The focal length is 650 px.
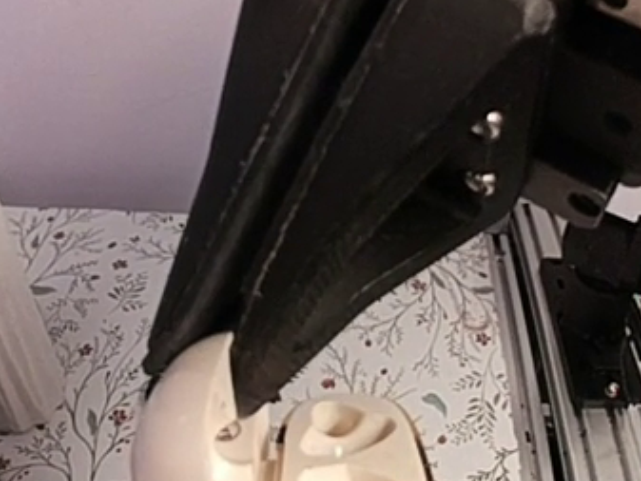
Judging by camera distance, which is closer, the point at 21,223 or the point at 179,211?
the point at 21,223

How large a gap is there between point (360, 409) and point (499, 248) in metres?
0.63

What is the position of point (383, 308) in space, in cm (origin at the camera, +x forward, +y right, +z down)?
(60.8, 5.9, 6.5)

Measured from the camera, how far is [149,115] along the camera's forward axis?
0.74 metres

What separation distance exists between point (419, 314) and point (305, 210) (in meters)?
0.52

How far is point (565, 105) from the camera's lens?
0.12 metres

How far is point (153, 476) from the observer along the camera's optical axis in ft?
0.25

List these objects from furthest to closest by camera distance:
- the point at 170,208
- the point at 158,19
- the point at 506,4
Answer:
the point at 170,208, the point at 158,19, the point at 506,4

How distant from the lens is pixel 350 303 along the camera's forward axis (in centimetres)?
11.7

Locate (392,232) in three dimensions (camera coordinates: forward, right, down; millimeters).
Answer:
(124, 14, -1)

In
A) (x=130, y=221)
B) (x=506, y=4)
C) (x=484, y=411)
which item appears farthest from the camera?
(x=130, y=221)

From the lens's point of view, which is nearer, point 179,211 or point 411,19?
point 411,19

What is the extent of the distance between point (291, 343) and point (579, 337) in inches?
20.15

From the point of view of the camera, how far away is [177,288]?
10.1cm

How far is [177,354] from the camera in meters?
0.10

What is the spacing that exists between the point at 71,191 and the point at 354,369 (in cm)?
48.3

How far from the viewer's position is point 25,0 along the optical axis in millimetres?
667

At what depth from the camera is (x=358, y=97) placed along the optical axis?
93 mm

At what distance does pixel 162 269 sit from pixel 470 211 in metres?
0.57

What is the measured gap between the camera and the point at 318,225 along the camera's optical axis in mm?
95

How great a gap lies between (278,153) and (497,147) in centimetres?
3.7

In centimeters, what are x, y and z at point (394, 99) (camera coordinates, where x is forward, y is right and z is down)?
(9.2, 1.1, -2.0)
